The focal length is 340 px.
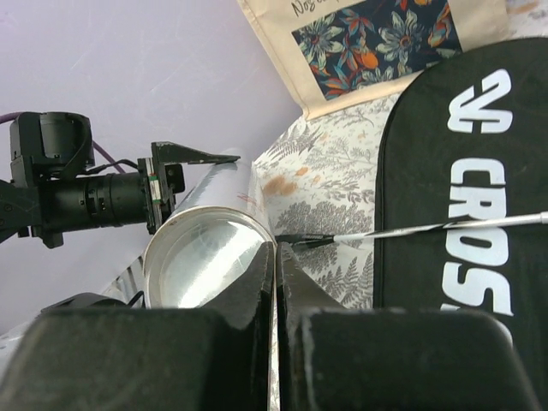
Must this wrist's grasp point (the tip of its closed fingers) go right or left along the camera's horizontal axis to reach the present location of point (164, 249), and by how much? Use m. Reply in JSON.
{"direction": "left", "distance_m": 0.051}

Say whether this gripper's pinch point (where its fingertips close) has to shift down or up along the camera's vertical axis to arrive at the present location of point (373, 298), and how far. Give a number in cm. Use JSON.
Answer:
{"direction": "down", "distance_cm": 6.5}

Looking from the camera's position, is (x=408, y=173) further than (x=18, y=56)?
No

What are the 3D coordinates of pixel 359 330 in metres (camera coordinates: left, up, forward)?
(-0.008, -0.012, 0.032)

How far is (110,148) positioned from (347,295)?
47.9 centimetres

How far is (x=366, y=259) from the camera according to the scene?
362 mm

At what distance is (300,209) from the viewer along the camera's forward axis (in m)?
0.485

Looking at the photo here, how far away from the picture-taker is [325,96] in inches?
24.17

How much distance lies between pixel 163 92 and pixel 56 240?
0.359 meters

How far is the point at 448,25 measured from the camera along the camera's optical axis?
447 millimetres

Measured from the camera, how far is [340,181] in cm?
47.7

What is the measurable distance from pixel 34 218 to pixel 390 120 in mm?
439

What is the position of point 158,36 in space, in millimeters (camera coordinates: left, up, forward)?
(202, 295, 567)

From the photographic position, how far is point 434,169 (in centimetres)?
38.1

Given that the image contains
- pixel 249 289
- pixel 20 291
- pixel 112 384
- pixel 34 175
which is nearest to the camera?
pixel 112 384

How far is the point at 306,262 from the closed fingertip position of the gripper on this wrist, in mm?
267

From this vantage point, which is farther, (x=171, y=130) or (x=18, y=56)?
(x=171, y=130)

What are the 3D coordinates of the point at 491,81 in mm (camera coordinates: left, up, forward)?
(-266, 159, 413)

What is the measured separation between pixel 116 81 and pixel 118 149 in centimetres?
11.4

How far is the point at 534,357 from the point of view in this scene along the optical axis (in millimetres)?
225

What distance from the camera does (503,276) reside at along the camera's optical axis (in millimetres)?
269

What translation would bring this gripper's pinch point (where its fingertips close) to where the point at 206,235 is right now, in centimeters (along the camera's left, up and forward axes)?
(3.2, 0.7, 1.1)

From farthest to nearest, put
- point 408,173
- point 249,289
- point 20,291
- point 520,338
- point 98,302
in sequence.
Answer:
point 20,291 > point 408,173 > point 98,302 > point 520,338 > point 249,289

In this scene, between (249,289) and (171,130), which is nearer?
(249,289)

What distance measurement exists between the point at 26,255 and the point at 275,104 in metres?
0.543

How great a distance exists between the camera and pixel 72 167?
0.330 m

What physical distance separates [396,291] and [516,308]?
0.092 meters
